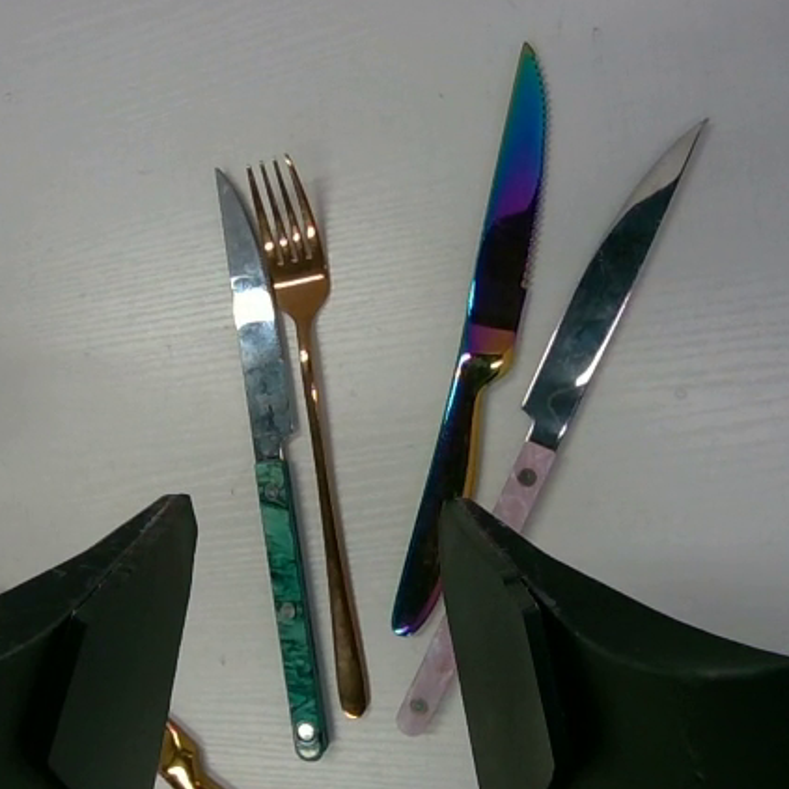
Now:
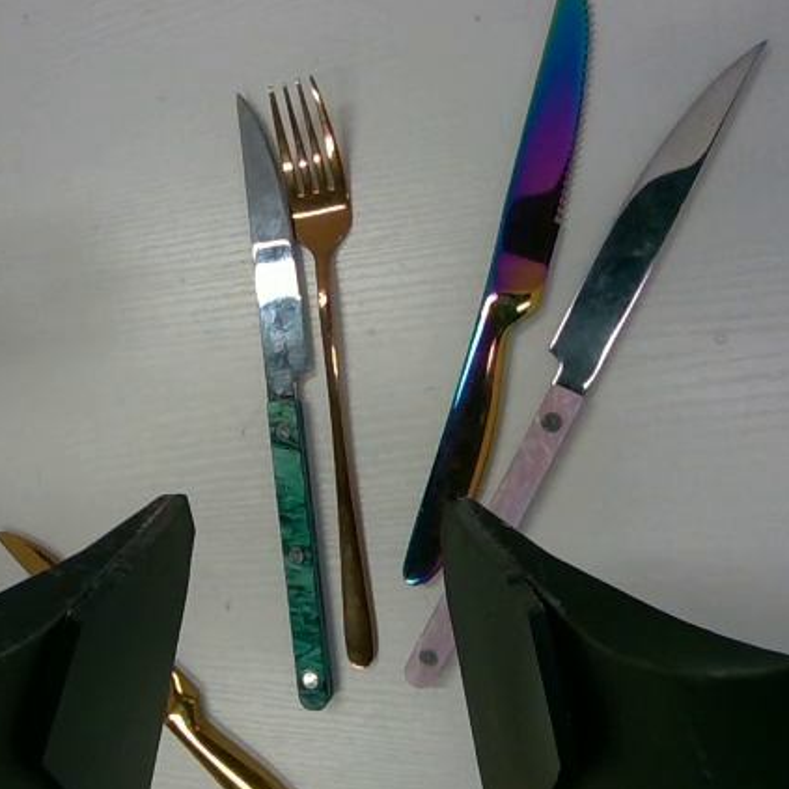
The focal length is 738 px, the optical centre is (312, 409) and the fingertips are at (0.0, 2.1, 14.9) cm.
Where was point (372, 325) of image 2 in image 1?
[353, 387]
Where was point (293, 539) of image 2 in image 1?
[285, 595]
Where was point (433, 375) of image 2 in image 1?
[413, 433]
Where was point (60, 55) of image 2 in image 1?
[44, 130]
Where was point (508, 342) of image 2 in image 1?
[482, 402]
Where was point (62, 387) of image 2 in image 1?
[53, 451]
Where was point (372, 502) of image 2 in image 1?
[359, 556]
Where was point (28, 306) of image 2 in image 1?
[19, 372]
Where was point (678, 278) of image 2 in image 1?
[638, 339]
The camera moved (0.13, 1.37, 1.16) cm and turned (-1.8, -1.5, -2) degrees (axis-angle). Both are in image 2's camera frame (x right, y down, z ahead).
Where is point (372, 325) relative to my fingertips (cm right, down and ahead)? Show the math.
Same point in image 1: (353, 387)
Lens distortion: small
Without the rotation = (353, 387) rotated by (1.8, 1.5, 2) degrees = (374, 365)
Disparity in y = 365 - 325 = 40 px
Pixels from centre = 365 - 409 = -44 px
Depth = (focal length × move down - pixels from centre × move ahead) / disparity = (738 × 1.37 - (-44) × 1.16) / 40 = (1011.06 - (-51.04)) / 40 = 1062.1 / 40 = 26.6 cm
Right of the camera = (x - centre x) × depth / focal length = (372 - 312) × 26.6 / 738 = 2.2 cm
Down from the camera = (y - centre y) × depth / focal length = (325 - 409) × 26.6 / 738 = -3.0 cm
From the fingertips = (right, down, depth) - fingertips = (2.2, -3.0, 26.6) - (0.0, 2.1, 14.9) = (2.2, -5.1, 11.7) cm
Between the fingers? no
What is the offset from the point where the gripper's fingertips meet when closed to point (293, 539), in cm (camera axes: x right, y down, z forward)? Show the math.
Same point in image 1: (285, 595)
Lens distortion: small
Without the rotation = (285, 595) rotated by (1.8, 1.5, 2) degrees = (298, 570)
Disparity in y = 570 - 539 = 31 px
Pixels from centre = 570 - 409 = 161 px
Depth = (focal length × move down - pixels from centre × move ahead) / disparity = (738 × 1.37 - 161 × 1.16) / 31 = (1011.06 - 186.76) / 31 = 824.3 / 31 = 26.6 cm
Right of the camera = (x - centre x) × depth / focal length = (293 - 312) × 26.6 / 738 = -0.7 cm
Down from the camera = (y - centre y) × depth / focal length = (539 - 409) × 26.6 / 738 = 4.7 cm
From the fingertips = (right, down, depth) - fingertips = (-0.7, 4.7, 26.6) - (0.0, 2.1, 14.9) = (-0.7, 2.6, 11.7) cm
Between the fingers? no
